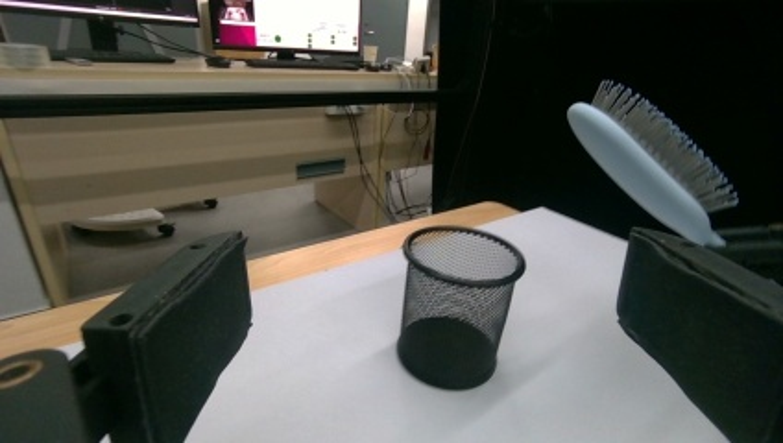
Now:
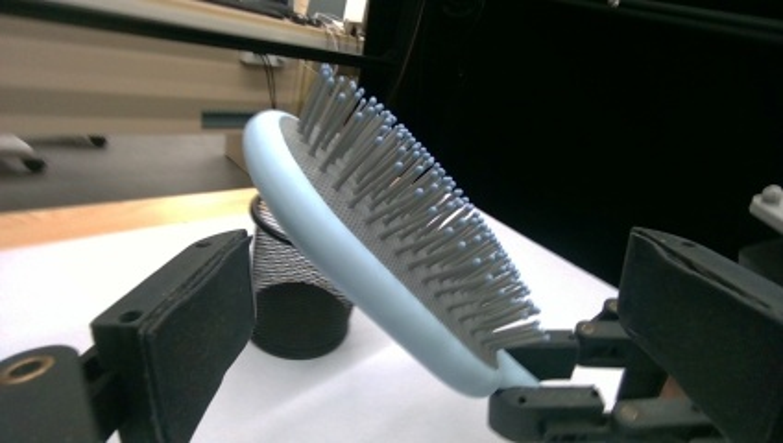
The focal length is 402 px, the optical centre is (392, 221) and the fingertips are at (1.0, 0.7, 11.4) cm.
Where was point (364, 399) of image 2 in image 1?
[530, 426]
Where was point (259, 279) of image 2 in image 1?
[408, 317]
